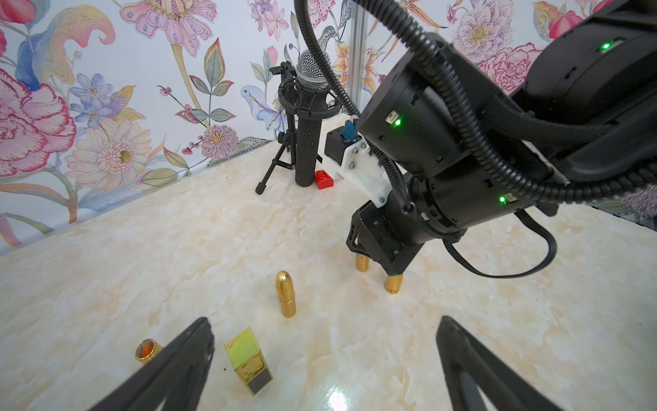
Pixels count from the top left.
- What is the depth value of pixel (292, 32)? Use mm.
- Looks like 568 mm.
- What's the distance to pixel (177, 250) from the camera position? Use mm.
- It's about 359 mm away.
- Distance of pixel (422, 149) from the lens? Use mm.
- 127 mm, roughly.
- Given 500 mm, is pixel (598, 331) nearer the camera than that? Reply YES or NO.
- YES
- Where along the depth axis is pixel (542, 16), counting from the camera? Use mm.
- The camera is 432 mm from pixel (542, 16).
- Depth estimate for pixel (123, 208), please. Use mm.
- 425 mm from the camera.
